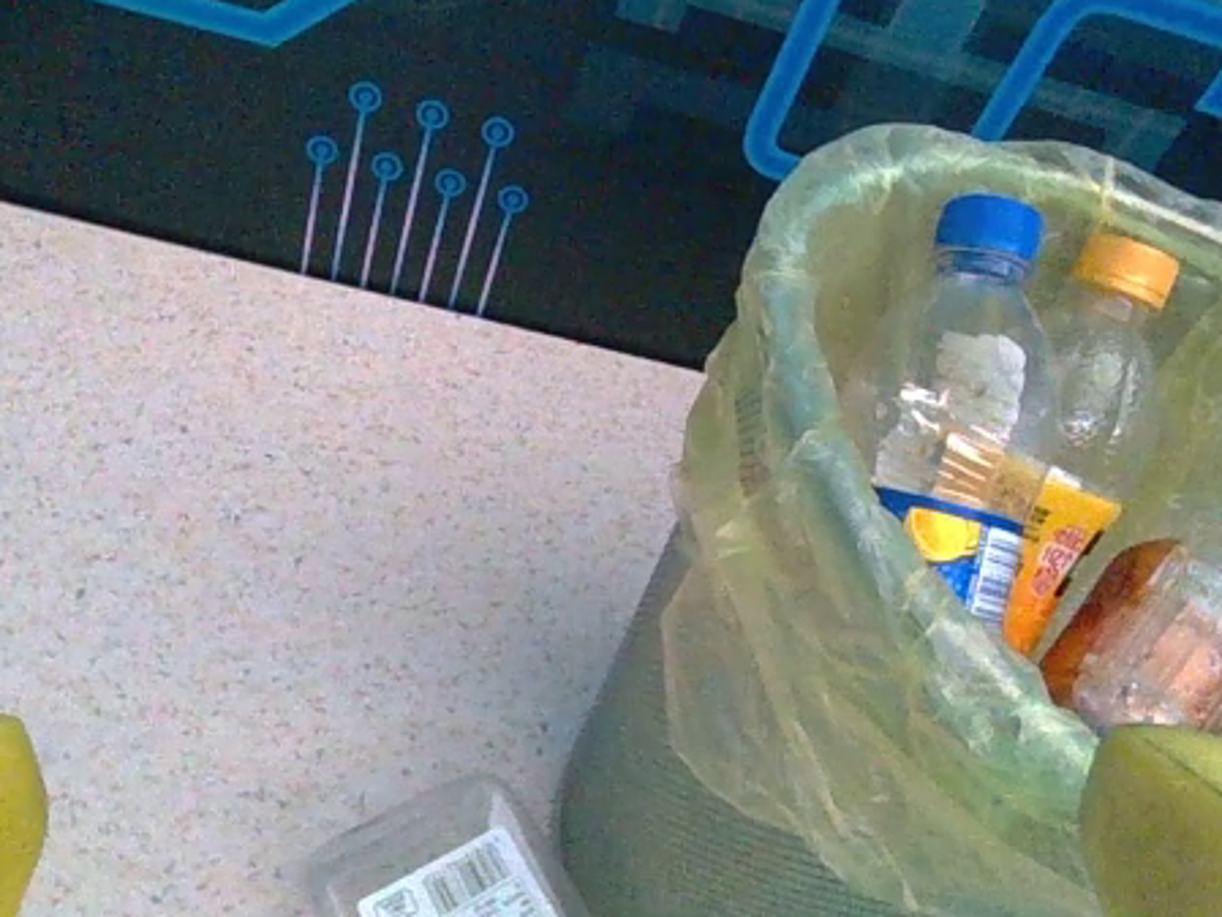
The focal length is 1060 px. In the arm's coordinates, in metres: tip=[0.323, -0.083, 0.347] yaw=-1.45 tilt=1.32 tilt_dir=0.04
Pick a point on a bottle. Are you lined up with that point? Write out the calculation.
Bottle: at (953, 390)
Where the gripper would land if lowered vertically: below the image
Error right in the image ≈ 0.145 m
Error up in the image ≈ 0.183 m
Image right, in the arm's axes = (cos(yaw), sin(yaw)) = (cos(-1.45), sin(-1.45)) = (0.121, -0.993)
Image up, in the arm's axes = (-sin(yaw), cos(yaw)) = (0.993, 0.121)
Move = error right · image right + error up · image up = 0.145 · (0.121, -0.993) + 0.183 · (0.993, 0.121) = (0.199, -0.122) m
New position = tip + move = (0.323, -0.083) + (0.199, -0.122) = (0.522, -0.205) m
Length of the move = √(0.199² + (-0.122)²) = 0.233 m
Lined up (within 0.02 m)? 0.233 ≥ 0.02, so no
